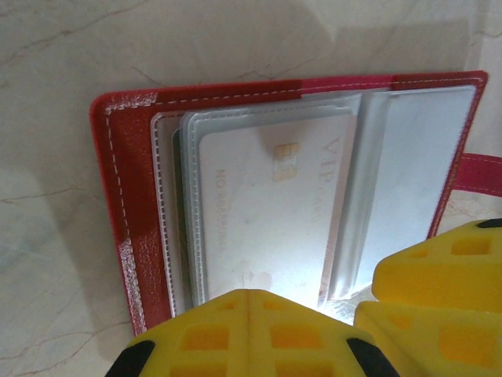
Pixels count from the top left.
How much up or down, in gripper terms, separates the jaws' aim from the red cover at column 121, row 115?
=> Up by 5.6 cm
Is the fingertip distance to the pale credit card at column 274, row 178 shorter than 1.8 cm?
=> No
Should the TCP slide left or right to align with the red cover at column 121, row 115?
=> Left
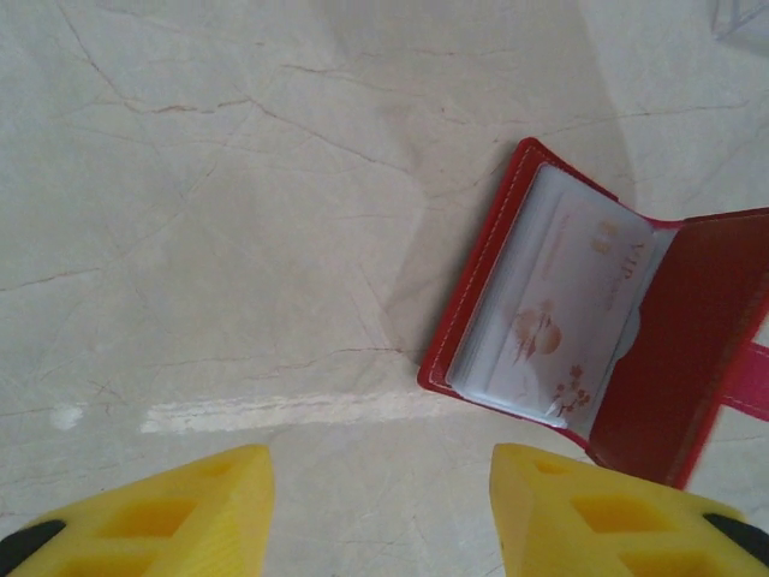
Is the fingertip distance to the smooth pale card at column 567, row 321 shorter than 6 cm?
=> No
Should the TCP slide left or right to align with the red cover at column 692, row 361?
=> Right
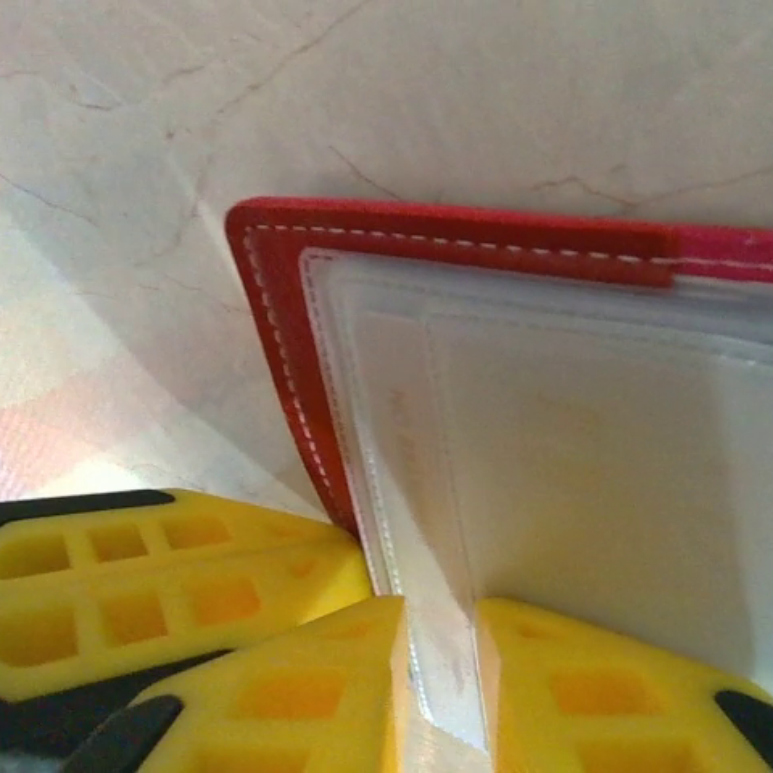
Is the fingertip distance to the card holder at column 694, row 458 shorter than 8 cm?
=> Yes
